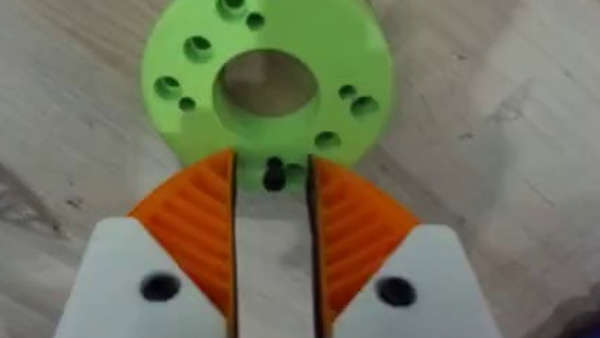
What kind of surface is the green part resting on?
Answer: It is resting on a pale greyish-brown surface that looks like wood.
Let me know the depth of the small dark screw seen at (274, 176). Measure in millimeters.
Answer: 189
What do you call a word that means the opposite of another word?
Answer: A word that means the opposite of another is called an antonym.
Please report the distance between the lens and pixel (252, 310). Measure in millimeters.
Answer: 277
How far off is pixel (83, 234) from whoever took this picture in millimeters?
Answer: 247
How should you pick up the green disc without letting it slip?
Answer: Close your fingers squarely on its rim or the wall of its central hole, and grip it firmly before lifting.
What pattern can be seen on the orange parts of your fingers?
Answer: Slanted parallel ridges
